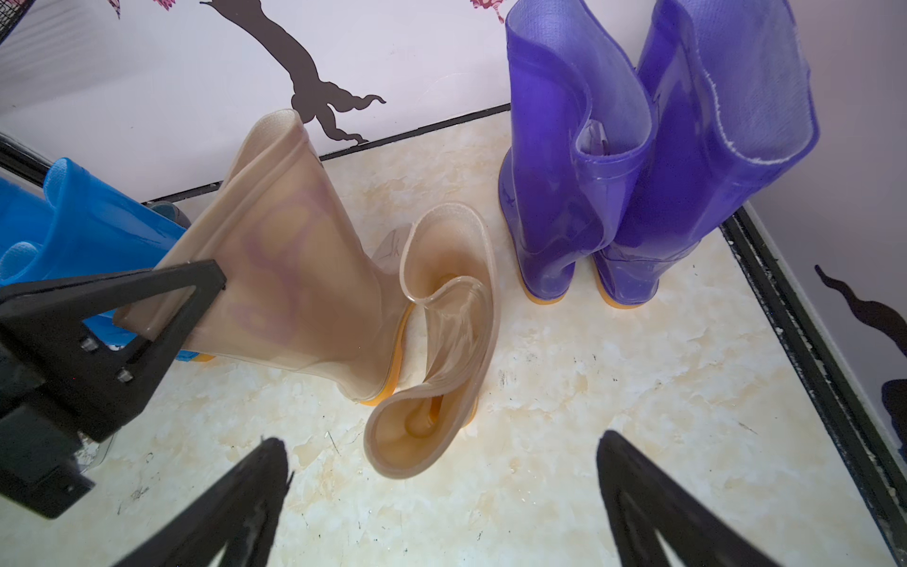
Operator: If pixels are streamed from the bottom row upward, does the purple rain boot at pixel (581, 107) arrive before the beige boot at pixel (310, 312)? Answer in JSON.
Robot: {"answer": "no"}
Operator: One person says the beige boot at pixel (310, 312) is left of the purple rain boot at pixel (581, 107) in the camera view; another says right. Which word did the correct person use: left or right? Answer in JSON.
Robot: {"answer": "left"}
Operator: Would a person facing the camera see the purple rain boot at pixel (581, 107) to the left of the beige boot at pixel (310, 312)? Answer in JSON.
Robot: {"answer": "yes"}
